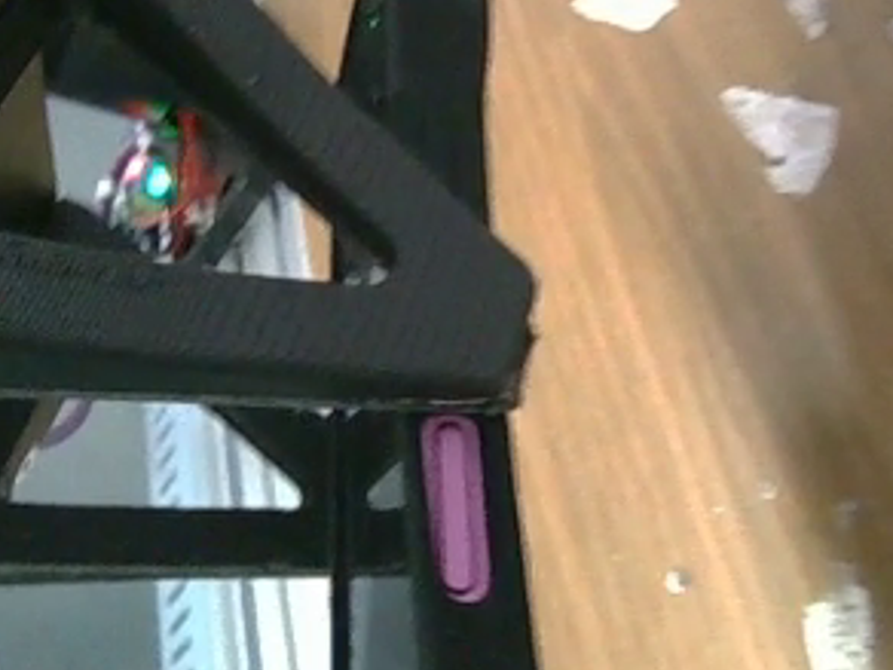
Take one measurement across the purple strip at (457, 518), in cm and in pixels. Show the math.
True size ≈ 1.9 cm
Endpoints: (448, 416), (466, 605)
Apparent size = √((466 − 448)² + (605 − 416)²) = 190 px
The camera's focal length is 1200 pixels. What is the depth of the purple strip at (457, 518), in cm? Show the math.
Depth = focal length × true size ÷ apparent size = 1200 × 1.9 ÷ 190 = 12.0 cm
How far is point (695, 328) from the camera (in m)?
0.242
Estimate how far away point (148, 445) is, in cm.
47.4
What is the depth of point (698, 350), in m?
0.240
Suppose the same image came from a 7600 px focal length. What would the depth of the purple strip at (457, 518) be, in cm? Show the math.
Depth = focal length × true size ÷ apparent size = 7600 × 1.9 ÷ 190 = 76.0 cm
